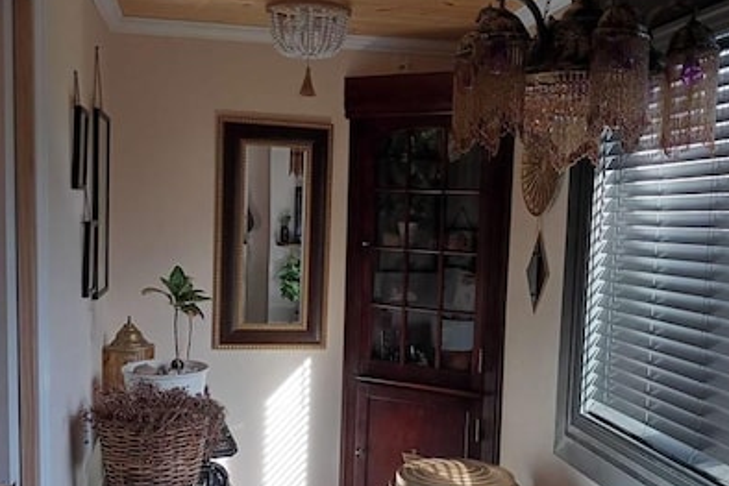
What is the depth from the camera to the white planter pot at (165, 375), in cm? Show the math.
Edges: (122, 377), (207, 377)
Physical size across the view ≈ 29.5 cm
Size in pixels = 207 - 122 = 85 px
Focal length ≈ 830 px
Depth = focal length × physical size / size in pixels = 830 × 29.5 / 85 = 288.1 cm
